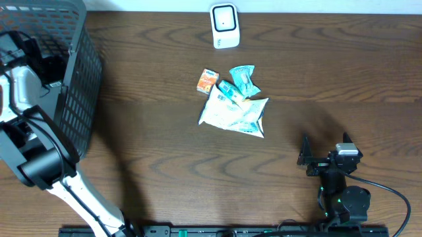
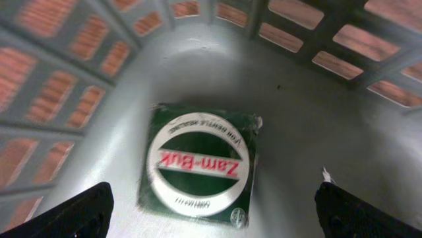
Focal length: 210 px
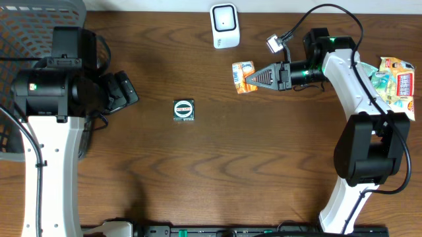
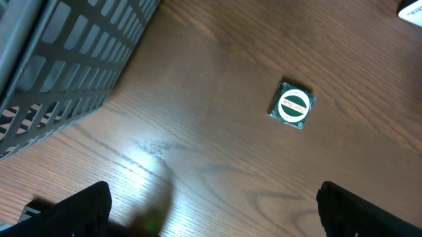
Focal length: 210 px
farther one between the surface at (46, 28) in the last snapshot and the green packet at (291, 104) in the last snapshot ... the green packet at (291, 104) in the last snapshot
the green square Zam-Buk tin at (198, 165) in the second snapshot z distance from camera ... 11.4 centimeters
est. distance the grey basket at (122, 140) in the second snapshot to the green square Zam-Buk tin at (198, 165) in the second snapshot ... 5.7 centimeters
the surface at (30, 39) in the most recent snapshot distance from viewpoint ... 11.4 centimeters
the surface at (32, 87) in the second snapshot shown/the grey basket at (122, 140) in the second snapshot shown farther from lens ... the grey basket at (122, 140) in the second snapshot shown
